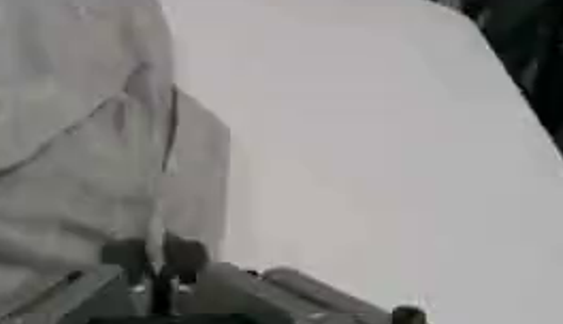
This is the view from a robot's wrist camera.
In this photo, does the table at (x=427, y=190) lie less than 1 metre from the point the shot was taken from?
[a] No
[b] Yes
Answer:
b
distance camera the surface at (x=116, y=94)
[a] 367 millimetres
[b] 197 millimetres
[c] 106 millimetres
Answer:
a
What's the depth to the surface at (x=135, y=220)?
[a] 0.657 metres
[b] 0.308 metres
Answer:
b
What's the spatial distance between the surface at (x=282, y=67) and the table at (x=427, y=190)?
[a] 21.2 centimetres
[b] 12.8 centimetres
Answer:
b
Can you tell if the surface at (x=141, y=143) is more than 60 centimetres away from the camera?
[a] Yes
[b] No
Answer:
b
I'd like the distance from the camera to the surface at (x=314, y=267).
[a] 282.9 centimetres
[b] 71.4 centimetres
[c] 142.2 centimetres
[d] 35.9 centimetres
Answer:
d
